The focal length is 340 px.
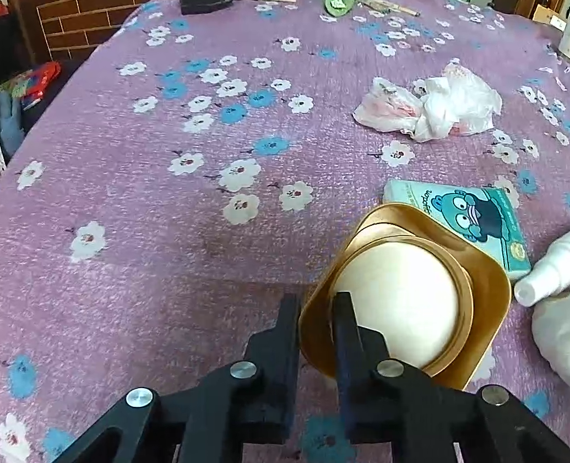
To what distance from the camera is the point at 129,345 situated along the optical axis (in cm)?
13.2

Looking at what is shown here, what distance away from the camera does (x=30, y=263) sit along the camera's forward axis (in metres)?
0.149

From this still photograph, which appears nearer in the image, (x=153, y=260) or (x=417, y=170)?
(x=153, y=260)

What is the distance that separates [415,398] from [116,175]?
193mm

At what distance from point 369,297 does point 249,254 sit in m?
0.063

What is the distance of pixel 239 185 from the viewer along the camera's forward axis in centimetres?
18.4

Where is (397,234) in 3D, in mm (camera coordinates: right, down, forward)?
(42, 1, 122)

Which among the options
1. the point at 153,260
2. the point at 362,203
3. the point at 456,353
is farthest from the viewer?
the point at 362,203

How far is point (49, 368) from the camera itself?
12.0 centimetres

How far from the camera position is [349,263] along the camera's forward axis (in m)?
0.124

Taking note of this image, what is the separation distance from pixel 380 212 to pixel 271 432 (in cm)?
8.0

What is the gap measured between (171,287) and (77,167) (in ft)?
0.378

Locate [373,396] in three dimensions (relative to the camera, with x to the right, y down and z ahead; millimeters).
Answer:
(20, 39, 72)

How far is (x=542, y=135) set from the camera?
231 millimetres

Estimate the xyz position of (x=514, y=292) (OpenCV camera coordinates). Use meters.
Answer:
(0.113, 0.032, 0.139)

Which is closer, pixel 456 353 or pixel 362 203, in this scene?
pixel 456 353

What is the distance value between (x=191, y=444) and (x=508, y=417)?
0.219 feet

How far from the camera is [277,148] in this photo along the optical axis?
20.2 cm

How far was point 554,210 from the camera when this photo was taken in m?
0.181

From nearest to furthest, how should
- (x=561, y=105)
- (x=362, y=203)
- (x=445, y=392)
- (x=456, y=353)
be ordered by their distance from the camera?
1. (x=445, y=392)
2. (x=456, y=353)
3. (x=362, y=203)
4. (x=561, y=105)

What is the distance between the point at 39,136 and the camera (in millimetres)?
209

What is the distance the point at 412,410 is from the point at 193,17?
42.4 centimetres
